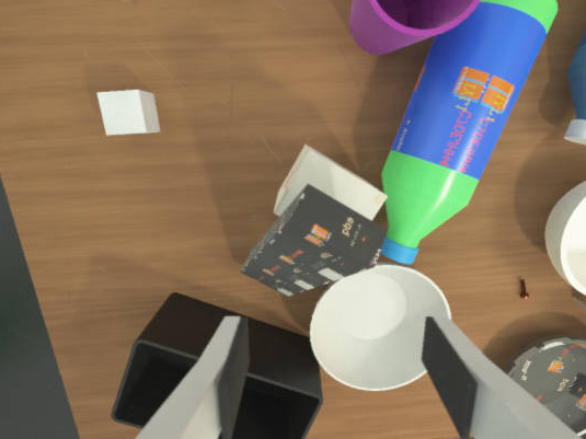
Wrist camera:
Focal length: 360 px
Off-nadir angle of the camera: 14°
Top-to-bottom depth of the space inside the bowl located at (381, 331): 1.6 inches
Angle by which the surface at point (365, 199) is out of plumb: 90°
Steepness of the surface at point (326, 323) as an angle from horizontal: 52°
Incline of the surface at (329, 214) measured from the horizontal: 35°
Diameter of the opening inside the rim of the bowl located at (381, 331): 4.5 inches
